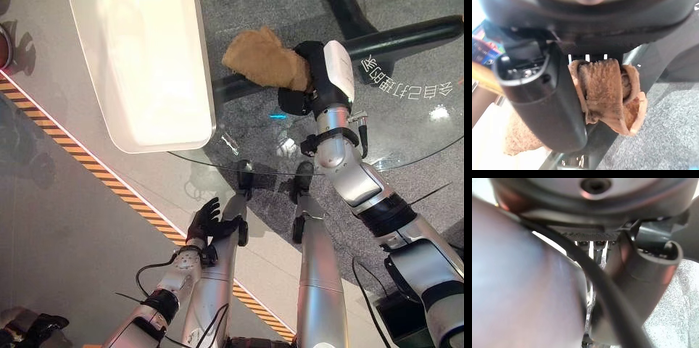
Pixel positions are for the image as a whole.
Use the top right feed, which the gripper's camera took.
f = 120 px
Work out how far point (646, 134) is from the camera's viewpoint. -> The depth is 41.4 centimetres.
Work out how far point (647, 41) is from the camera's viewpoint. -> The depth is 5.6 centimetres.
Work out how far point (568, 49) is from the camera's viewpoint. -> The depth is 7.1 centimetres.
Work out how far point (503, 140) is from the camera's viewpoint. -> The depth is 11.6 centimetres.
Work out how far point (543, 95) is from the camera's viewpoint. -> The depth is 6.4 centimetres.
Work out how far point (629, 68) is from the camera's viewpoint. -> The depth is 8.1 centimetres.
